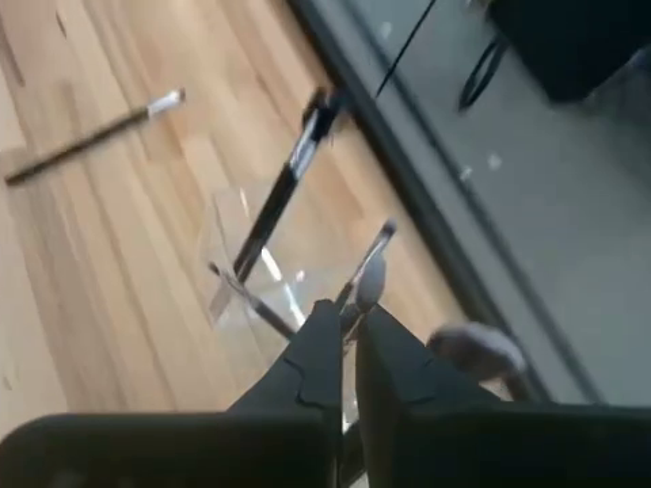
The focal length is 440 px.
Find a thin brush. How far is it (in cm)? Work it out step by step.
Location: (140, 115)
Endpoints: (7, 182), (184, 94)
Apparent size = √((184 - 7)² + (182 - 94)²) = 198 px
Physical size ≈ 13.9 cm
Depth = focal length × physical size / apparent size = 440 × 13.9 / 198 = 30.9 cm
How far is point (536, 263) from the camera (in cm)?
164.8
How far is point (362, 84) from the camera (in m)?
0.394
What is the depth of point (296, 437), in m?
0.035
